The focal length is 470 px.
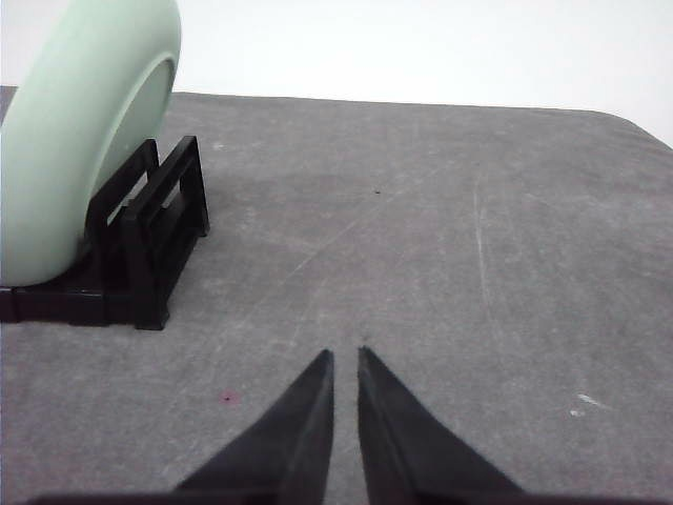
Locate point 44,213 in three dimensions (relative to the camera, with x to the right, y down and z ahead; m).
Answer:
(-0.136, -0.017, 0.216)

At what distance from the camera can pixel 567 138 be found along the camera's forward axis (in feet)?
1.96

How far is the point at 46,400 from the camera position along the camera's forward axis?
0.24 meters

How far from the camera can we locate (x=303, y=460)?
2.98 inches

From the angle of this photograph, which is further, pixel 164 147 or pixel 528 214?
pixel 164 147

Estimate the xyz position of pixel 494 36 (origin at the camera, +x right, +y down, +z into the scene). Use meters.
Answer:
(0.197, -0.284, 0.632)

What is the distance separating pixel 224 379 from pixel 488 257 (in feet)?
0.71

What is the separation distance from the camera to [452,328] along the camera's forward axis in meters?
0.30

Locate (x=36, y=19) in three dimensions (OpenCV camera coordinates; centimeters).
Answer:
(-40.8, -30.5, 62.4)

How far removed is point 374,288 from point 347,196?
0.450ft

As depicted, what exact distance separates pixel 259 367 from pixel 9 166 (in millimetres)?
151

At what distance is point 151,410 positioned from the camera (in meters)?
0.24

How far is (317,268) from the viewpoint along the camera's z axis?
344 millimetres

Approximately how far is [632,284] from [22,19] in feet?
2.52

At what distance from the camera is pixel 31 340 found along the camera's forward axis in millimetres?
274

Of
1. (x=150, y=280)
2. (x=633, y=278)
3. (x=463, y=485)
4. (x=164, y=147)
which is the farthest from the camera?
(x=164, y=147)

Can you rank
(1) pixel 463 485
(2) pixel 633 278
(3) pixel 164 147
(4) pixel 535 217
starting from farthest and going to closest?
(3) pixel 164 147
(4) pixel 535 217
(2) pixel 633 278
(1) pixel 463 485

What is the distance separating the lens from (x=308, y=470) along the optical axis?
0.261 ft

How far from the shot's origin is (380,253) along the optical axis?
36.5 cm

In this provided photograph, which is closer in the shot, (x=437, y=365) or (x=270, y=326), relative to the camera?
(x=437, y=365)

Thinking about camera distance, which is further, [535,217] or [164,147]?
[164,147]

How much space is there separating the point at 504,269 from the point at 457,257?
0.114 ft

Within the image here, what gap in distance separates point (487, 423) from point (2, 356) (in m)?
0.26
